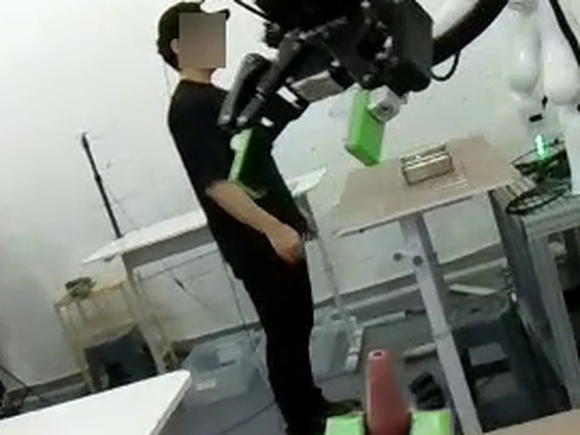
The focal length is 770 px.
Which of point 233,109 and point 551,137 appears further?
point 551,137

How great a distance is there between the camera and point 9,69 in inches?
177.91

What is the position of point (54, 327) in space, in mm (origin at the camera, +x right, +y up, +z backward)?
(-1535, -690, -4836)

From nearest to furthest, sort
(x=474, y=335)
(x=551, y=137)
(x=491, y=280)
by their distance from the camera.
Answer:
(x=474, y=335) < (x=551, y=137) < (x=491, y=280)

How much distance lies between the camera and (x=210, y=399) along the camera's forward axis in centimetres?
391.1

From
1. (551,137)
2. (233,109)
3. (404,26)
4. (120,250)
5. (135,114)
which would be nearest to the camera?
(404,26)

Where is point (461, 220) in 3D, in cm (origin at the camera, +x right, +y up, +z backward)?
(94.3, -1.5, -419.6)

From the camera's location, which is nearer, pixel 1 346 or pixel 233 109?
pixel 233 109

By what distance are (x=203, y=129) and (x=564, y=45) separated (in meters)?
1.177

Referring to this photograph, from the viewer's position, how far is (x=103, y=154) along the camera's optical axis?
178.06 inches

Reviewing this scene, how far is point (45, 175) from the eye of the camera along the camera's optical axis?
4604 millimetres

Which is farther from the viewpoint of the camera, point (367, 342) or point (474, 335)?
point (367, 342)

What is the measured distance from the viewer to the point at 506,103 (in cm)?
413.6

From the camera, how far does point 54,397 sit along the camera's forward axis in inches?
192.15

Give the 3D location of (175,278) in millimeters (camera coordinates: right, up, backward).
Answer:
(-668, -349, -4482)

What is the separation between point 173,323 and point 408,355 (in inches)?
64.40

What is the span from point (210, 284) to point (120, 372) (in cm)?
74.5

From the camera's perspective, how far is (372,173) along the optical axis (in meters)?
2.981

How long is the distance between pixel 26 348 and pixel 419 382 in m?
2.950

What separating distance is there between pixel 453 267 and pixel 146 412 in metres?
3.096

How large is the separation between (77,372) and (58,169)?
133.6cm

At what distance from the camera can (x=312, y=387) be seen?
2937mm

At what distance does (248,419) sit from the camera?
11.506 ft
